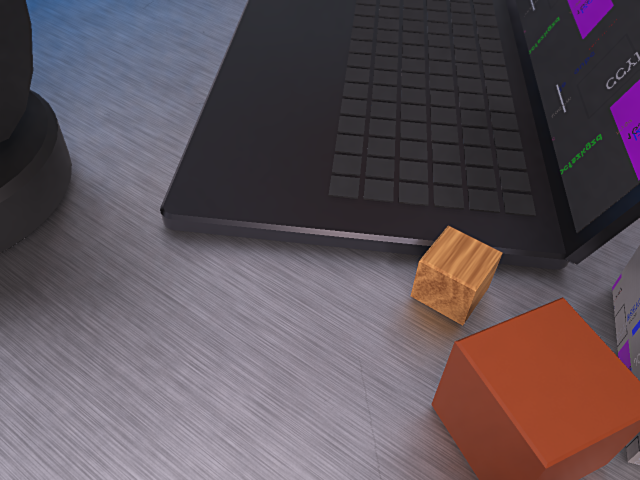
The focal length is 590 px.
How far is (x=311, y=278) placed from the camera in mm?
294

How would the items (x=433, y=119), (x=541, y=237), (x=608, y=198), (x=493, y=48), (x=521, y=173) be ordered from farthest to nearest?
(x=493, y=48) > (x=433, y=119) > (x=521, y=173) > (x=541, y=237) > (x=608, y=198)

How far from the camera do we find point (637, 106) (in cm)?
28.7

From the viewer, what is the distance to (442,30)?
44.5 centimetres

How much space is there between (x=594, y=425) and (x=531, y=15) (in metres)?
0.335

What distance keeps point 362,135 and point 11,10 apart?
19.5cm

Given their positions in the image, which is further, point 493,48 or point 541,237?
point 493,48

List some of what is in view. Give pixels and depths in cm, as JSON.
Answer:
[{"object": "block", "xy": [538, 398], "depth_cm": 19.7}]

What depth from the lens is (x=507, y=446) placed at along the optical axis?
0.656ft

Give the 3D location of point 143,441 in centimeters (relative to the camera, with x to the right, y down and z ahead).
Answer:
(-7.1, 8.0, 23.4)

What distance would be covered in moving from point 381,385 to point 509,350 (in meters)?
0.065

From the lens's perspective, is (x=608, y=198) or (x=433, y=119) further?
(x=433, y=119)

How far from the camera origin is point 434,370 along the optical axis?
26.1 centimetres

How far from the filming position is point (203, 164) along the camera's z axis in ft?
1.088

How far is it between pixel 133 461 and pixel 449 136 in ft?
0.812

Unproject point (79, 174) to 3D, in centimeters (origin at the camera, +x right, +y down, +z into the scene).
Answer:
(-14.0, -3.8, 34.0)

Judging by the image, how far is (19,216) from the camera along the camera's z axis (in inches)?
11.47

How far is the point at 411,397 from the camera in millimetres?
251
